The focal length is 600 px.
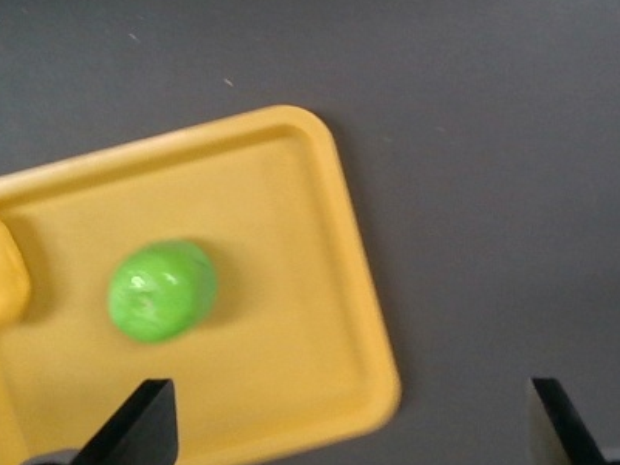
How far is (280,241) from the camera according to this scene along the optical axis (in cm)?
49.7

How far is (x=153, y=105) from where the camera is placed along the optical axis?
48.6 centimetres

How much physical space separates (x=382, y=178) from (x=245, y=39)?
0.156m

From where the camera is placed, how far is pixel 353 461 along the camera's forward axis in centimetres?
52.5

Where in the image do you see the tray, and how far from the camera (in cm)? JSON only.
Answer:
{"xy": [331, 281], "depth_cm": 50.0}

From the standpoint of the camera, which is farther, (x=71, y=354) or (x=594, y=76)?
(x=71, y=354)

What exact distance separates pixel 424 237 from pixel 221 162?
6.91 inches

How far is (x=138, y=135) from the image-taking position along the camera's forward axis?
490mm

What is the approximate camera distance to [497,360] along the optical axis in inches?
19.90

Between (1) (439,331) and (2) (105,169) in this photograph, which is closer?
(2) (105,169)

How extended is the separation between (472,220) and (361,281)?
10.7 centimetres

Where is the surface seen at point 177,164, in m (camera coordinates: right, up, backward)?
(-0.105, 0.055, -0.490)

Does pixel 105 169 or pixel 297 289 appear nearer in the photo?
pixel 105 169

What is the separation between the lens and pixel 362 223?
49.3cm

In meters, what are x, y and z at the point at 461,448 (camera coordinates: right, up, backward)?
(0.132, -0.187, -0.519)

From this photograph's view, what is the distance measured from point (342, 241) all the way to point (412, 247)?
6.4 centimetres

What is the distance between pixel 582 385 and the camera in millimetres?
505

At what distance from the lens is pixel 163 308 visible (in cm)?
44.1
